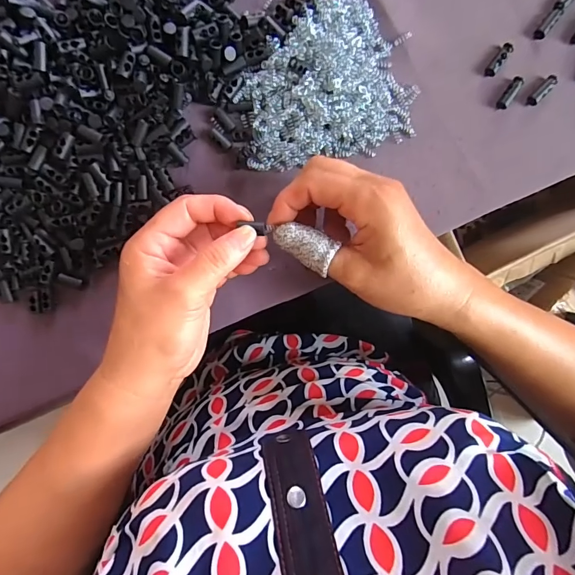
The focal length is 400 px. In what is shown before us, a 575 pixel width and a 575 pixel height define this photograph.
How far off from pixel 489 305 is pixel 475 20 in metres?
0.223

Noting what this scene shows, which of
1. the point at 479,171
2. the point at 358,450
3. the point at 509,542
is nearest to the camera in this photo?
the point at 509,542

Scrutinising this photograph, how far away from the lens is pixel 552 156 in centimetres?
33.0

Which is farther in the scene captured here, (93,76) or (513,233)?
(513,233)

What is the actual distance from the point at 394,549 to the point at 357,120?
0.905 ft

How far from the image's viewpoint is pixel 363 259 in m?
0.241

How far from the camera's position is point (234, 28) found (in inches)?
11.50

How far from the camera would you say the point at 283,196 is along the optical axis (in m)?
0.248

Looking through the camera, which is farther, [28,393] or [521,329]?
[28,393]

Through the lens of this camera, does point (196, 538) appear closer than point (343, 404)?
Yes

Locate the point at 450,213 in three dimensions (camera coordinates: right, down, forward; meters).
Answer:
(0.133, -0.061, 0.326)

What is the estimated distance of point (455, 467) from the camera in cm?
21.5

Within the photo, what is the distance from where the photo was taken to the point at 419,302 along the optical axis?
0.246m

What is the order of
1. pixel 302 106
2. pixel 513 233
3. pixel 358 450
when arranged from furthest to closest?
pixel 513 233 → pixel 302 106 → pixel 358 450

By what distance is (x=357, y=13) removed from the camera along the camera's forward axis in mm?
295

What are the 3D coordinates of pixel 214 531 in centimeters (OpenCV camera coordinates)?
(-3.7, 12.4, 20.1)

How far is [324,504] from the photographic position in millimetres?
215

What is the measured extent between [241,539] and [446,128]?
318 mm

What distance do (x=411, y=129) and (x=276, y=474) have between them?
0.874ft

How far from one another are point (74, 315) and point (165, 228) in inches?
5.12

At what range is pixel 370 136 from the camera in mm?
308

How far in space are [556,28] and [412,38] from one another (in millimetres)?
115

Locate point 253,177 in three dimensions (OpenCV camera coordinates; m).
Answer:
(-0.026, -0.086, 0.313)
